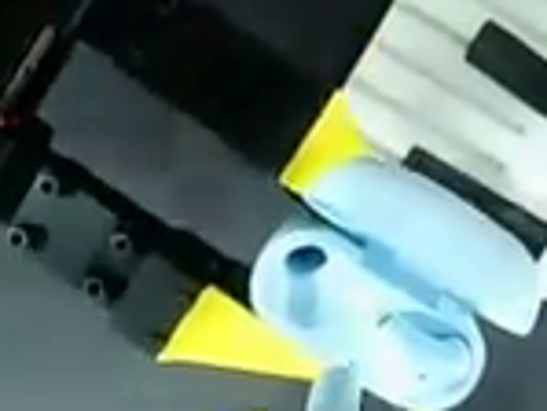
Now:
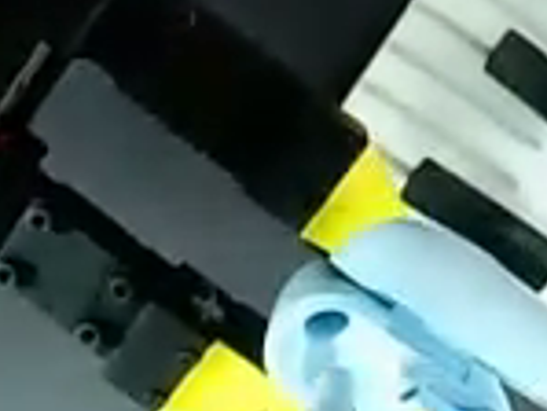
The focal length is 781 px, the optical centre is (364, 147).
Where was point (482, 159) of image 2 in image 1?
[469, 146]
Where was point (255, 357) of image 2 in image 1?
[243, 298]
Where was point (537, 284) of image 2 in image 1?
[529, 260]
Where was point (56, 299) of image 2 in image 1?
[64, 259]
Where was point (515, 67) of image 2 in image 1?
[495, 56]
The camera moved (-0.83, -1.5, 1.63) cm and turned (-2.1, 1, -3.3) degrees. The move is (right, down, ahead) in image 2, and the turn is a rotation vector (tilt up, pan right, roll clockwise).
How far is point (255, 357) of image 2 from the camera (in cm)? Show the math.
In image 1: (243, 298)
Lens distortion: too large to triangulate
Estimated depth ≈ 14.1 cm
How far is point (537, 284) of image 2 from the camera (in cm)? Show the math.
In image 1: (529, 260)
Lens distortion: too large to triangulate
Estimated depth ≈ 29.5 cm
